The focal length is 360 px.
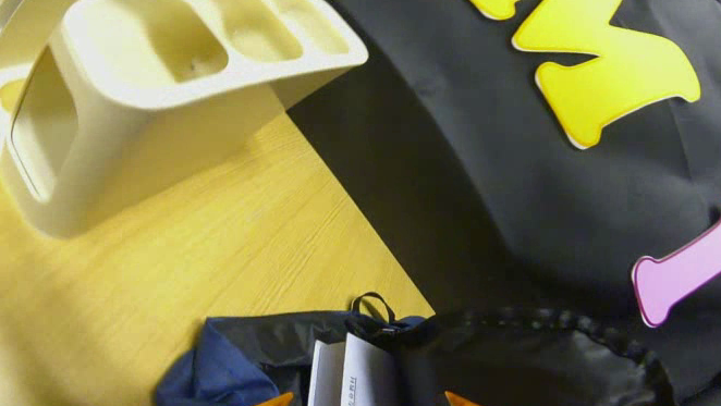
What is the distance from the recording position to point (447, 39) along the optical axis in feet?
1.345

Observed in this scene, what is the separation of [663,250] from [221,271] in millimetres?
622

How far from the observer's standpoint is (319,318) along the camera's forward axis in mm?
289

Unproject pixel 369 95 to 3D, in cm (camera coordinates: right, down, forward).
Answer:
(1.1, -17.0, 45.5)

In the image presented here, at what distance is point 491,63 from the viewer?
409mm

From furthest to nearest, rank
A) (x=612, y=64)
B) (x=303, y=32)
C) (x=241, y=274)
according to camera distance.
(x=612, y=64) > (x=241, y=274) > (x=303, y=32)

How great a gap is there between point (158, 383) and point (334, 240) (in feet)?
0.959

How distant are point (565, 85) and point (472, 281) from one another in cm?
37.0

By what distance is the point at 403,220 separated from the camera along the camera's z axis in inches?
20.02

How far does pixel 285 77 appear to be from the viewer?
0.198 meters

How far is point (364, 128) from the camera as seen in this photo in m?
0.475

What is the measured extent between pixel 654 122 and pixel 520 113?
0.218 meters

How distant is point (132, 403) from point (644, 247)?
2.169 ft

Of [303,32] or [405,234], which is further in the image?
[405,234]

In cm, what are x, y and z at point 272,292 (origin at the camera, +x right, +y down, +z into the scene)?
(-8.5, 9.5, 31.3)

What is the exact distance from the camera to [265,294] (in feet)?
0.999

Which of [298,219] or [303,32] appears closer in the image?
[303,32]

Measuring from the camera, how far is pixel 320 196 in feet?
1.486

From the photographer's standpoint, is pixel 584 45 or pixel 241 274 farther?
pixel 584 45

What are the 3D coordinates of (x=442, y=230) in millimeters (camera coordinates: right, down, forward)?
(121, 44, 497)

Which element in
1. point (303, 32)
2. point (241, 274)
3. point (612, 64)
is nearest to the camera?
point (303, 32)

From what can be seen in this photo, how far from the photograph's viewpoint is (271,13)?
0.218 metres

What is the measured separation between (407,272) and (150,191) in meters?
0.416
